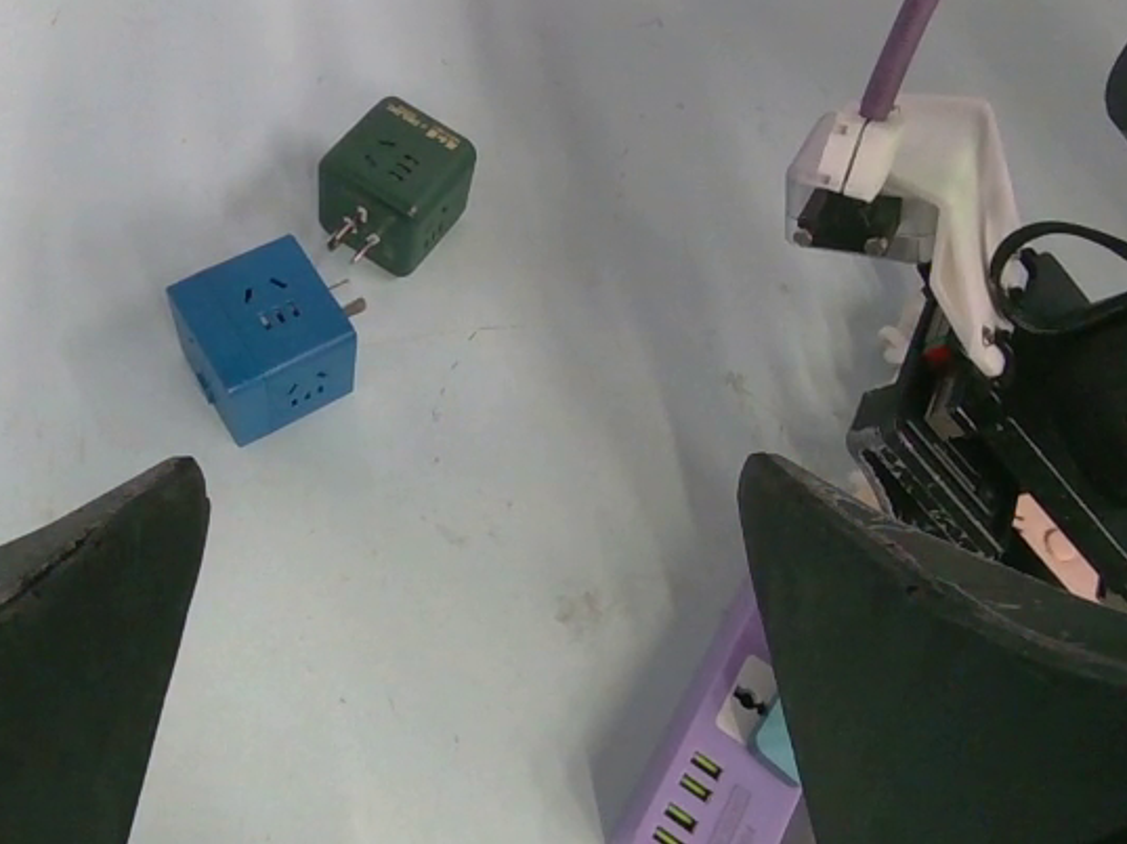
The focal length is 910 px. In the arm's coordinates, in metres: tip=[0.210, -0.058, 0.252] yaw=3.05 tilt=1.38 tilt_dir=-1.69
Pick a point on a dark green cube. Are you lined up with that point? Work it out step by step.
Dark green cube: at (397, 171)
Going straight down, the gripper lands at: (390, 698)
Offset right in the picture ~ -0.011 m
Offset up in the picture ~ 0.224 m
Picture right, in the arm's axes = (cos(yaw), sin(yaw)) = (cos(3.05), sin(3.05)) = (-0.996, 0.091)
Picture up, in the arm's axes = (-sin(yaw), cos(yaw)) = (-0.091, -0.996)
Move = offset right * picture right + offset up * picture up = -0.011 * (-0.996, 0.091) + 0.224 * (-0.091, -0.996) = (-0.009, -0.224) m
Goal = tip + move = (0.210, -0.058) + (-0.009, -0.224) = (0.201, -0.282) m
Length of the move = sqrt((-0.009)**2 + (-0.224)**2) = 0.224 m
Lined up (within 0.02 m)? 0.224 >= 0.02, so no
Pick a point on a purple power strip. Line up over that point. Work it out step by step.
Purple power strip: at (712, 807)
Going straight down, the gripper lands at: (390, 698)
Offset right in the picture ~ 0.121 m
Offset up in the picture ~ -0.040 m
Picture right, in the arm's axes = (cos(yaw), sin(yaw)) = (cos(3.05), sin(3.05)) = (-0.996, 0.091)
Picture up, in the arm's axes = (-sin(yaw), cos(yaw)) = (-0.091, -0.996)
Move = offset right * picture right + offset up * picture up = 0.121 * (-0.996, 0.091) + (-0.040) * (-0.091, -0.996) = (-0.117, 0.051) m
Goal = tip + move = (0.210, -0.058) + (-0.117, 0.051) = (0.093, -0.007) m
Length of the move = sqrt((-0.117)**2 + 0.051**2) = 0.128 m
Lined up before the move (within 0.02 m)? 0.128 >= 0.02, so no
